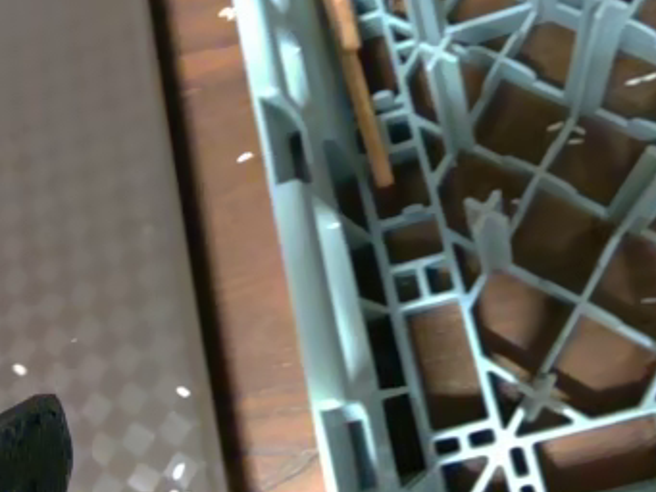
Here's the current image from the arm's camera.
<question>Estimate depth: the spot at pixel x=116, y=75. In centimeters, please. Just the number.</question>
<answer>33.3</answer>
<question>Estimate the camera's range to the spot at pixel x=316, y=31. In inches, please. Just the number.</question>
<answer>10.4</answer>
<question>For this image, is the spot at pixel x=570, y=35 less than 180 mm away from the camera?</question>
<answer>No.</answer>
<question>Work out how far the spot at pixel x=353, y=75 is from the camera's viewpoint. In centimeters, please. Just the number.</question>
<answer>27.1</answer>
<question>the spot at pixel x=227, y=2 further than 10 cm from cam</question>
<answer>Yes.</answer>
